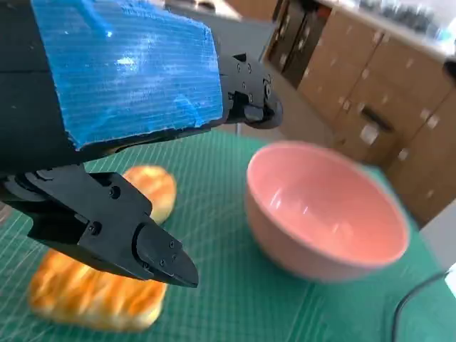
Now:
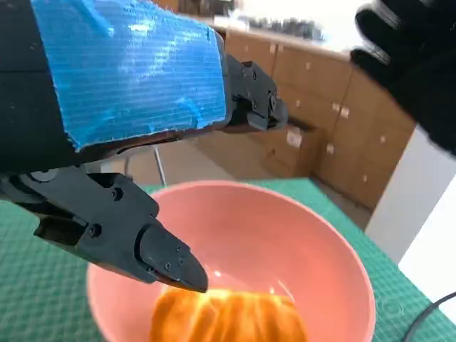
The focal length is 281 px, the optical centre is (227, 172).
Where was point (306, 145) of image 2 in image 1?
[377, 145]
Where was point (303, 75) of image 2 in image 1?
[401, 73]
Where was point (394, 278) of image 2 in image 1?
[425, 264]
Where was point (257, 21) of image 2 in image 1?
[370, 1]
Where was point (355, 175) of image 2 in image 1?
[420, 188]
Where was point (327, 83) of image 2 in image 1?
[424, 87]
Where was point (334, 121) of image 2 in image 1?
[417, 128]
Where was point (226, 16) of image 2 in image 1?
out of view
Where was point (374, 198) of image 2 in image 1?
[432, 216]
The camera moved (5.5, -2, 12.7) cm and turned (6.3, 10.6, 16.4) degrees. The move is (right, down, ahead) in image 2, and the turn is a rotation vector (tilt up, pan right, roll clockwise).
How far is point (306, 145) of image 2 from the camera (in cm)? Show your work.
Match in image 1: (377, 145)
Lens distortion: small
Without the rotation = (377, 145) rotated by (-6.3, -10.6, -16.4) degrees = (307, 146)
Disparity in x = 307 − 306 = 1 px, too small to triangulate
Estimated depth ≈ 180.0 cm
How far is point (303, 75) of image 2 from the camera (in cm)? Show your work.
Match in image 1: (401, 73)
Lens distortion: small
Without the rotation = (401, 73) rotated by (-6.3, -10.6, -16.4) degrees = (306, 80)
Disparity in y = 80 − 75 = 5 px, too small to triangulate
Estimated depth ≈ 183.0 cm
